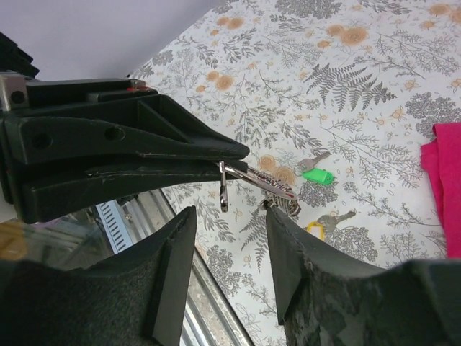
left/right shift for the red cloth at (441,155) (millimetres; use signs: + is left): -272
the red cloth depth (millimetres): 364
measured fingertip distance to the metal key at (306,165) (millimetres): 323
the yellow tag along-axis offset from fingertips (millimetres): 123
